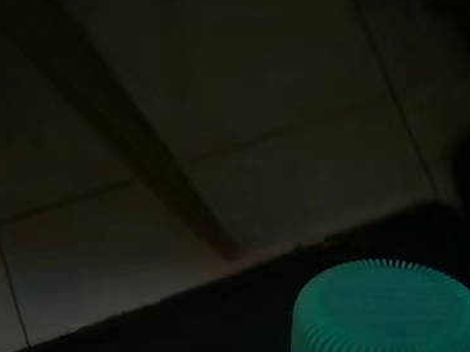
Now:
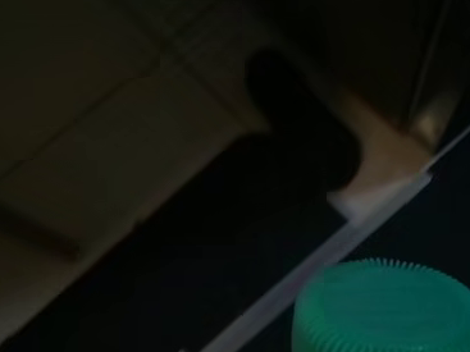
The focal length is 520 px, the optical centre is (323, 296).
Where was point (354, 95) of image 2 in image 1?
out of view
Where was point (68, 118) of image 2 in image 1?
[271, 119]
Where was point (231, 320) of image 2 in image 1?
out of view
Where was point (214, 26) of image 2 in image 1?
[439, 84]
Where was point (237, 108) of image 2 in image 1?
[434, 172]
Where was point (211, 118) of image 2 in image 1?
[406, 172]
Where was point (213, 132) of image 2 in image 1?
[403, 186]
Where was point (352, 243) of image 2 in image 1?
out of view
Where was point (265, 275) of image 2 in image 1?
hidden
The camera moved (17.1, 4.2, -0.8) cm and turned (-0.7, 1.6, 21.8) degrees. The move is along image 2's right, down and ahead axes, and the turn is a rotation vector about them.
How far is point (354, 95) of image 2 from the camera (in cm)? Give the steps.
Same point in image 1: out of view, so can't triangulate
Estimated depth ≈ 69.3 cm
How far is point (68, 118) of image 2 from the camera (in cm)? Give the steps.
Same point in image 1: (271, 119)
Lens distortion: small
Corrected for the turn = (271, 119) rotated by (0.7, -1.6, -21.8) degrees = (193, 146)
Disparity in x = 193 - 68 = 125 px
Pixels from centre = 193 - 323 = -130 px
Depth = (focal length * move right - pixels from centre * move ahead) / disparity = (520 * 17.1 - (-130) * (-0.8)) / 125 = (8892 - 104) / 125 = 8788 / 125 = 70.3 cm
